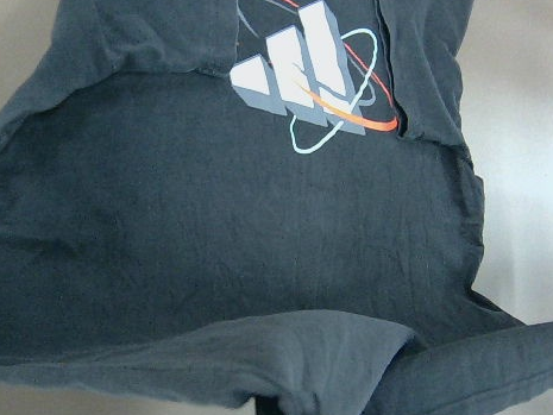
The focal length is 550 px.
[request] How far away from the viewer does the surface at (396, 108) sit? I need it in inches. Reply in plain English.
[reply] 23.3 inches or so.
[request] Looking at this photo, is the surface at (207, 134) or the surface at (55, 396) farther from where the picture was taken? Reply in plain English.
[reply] The surface at (207, 134) is further.
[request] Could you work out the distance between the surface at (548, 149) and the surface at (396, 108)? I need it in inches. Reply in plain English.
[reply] About 8.5 inches apart.
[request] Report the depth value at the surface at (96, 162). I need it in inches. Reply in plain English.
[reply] Approximately 14.6 inches.
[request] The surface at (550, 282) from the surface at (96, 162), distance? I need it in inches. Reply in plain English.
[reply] They're about 20.6 inches apart.
